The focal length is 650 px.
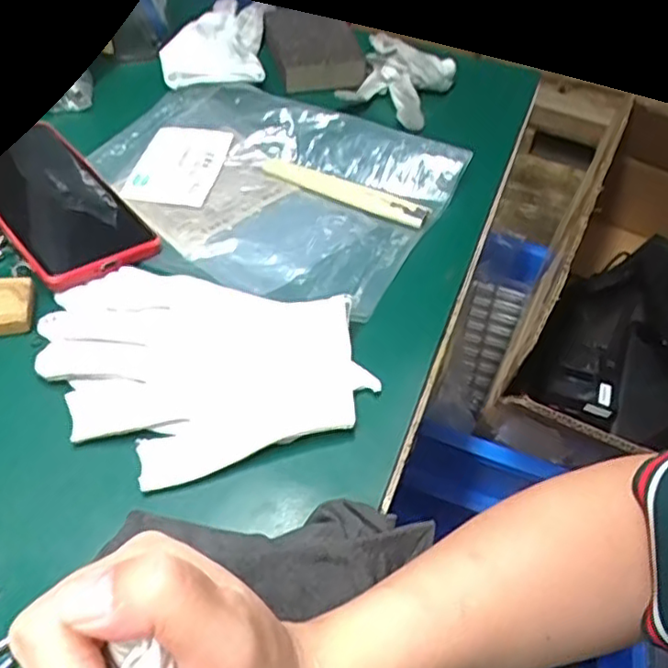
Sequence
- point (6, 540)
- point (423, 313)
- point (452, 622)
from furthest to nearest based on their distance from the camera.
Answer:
point (423, 313) → point (6, 540) → point (452, 622)

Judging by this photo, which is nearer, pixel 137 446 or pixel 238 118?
pixel 137 446

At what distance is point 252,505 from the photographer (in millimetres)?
310

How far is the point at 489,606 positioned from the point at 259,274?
0.228m

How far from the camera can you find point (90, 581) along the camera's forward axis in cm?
17.2

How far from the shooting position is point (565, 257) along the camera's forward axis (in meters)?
0.469

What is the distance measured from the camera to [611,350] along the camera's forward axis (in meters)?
0.641

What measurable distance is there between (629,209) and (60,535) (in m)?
0.604

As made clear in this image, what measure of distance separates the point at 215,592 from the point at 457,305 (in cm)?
25.6

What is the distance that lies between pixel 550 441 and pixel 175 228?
1.193 ft

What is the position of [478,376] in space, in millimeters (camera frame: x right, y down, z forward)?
(149, 44, 674)

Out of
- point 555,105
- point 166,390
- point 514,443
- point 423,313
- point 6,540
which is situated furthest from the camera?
point 555,105

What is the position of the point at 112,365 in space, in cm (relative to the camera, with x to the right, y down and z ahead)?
(-11.7, 1.7, 34.6)

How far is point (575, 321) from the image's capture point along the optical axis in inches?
26.76

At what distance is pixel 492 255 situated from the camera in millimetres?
713

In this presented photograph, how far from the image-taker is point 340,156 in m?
0.457

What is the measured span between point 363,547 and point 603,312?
0.472 meters

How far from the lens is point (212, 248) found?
40.4 centimetres

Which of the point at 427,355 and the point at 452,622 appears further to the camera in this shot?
the point at 427,355

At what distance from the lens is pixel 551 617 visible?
10.39 inches

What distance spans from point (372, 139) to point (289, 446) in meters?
0.237

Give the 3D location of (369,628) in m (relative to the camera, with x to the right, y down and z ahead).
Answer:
(0.013, 0.104, 0.231)

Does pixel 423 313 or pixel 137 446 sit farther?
pixel 423 313
